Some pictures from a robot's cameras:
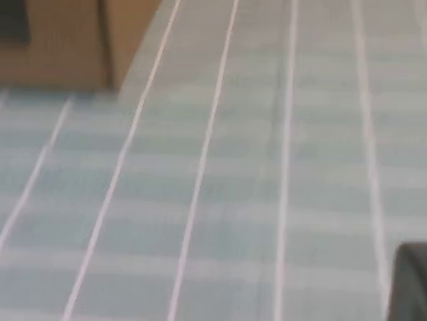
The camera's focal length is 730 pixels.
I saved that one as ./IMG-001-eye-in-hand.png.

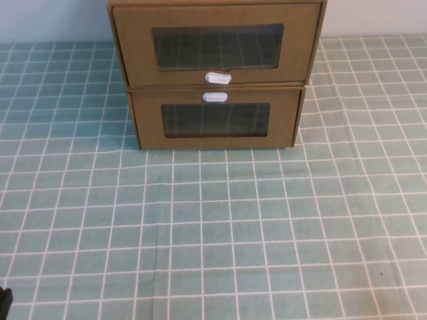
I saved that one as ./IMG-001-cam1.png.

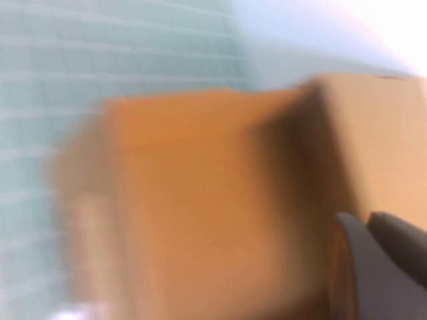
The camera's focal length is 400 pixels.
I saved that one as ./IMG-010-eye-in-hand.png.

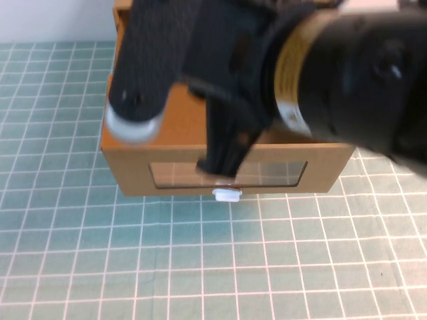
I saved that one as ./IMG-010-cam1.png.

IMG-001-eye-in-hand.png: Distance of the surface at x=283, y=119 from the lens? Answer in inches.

Looks like 18.5in.

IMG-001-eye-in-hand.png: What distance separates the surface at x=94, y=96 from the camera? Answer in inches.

I'd say 19.5in.

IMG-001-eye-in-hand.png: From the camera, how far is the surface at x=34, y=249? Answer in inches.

Around 14.7in.

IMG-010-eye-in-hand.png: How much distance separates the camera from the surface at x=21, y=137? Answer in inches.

Close to 18.3in.

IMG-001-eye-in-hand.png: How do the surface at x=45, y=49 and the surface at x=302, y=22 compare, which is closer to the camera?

The surface at x=45, y=49 is closer to the camera.

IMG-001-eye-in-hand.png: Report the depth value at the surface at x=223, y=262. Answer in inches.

14.4in.

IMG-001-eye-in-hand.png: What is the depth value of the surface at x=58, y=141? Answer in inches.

About 17.8in from the camera.

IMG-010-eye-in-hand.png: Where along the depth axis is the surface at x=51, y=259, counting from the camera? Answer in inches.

I'd estimate 17.6in.

